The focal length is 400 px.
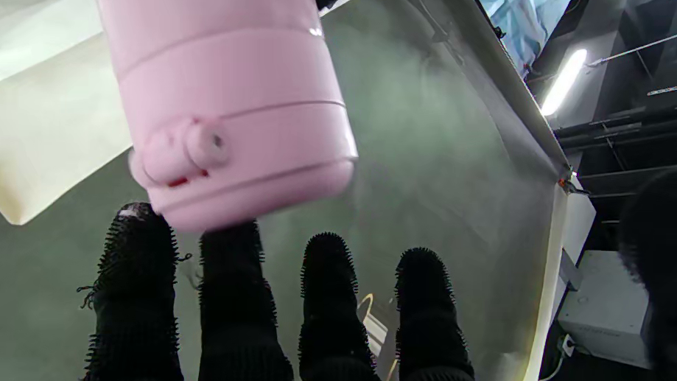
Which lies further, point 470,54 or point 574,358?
point 574,358

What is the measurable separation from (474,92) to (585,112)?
114.32 inches

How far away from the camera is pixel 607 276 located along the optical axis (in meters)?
2.281

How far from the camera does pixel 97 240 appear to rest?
0.508m

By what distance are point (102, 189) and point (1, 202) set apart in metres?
0.103

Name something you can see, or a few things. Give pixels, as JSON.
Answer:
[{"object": "thermos", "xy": [222, 44]}]

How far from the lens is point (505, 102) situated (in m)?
1.249

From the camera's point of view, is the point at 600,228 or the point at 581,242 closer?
the point at 581,242

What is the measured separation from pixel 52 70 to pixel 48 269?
9.52 inches

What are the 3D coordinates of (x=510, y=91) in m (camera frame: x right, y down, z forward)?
(0.546, -0.314, 1.258)

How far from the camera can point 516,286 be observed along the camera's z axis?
103.7 centimetres

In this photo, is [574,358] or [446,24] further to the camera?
[574,358]

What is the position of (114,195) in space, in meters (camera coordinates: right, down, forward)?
(-0.294, 0.006, 0.528)

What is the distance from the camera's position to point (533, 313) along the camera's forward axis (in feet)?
3.446

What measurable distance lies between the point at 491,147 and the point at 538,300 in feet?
1.404

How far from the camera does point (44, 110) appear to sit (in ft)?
1.578

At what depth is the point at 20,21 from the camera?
0.459m

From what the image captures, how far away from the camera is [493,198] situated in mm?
1076
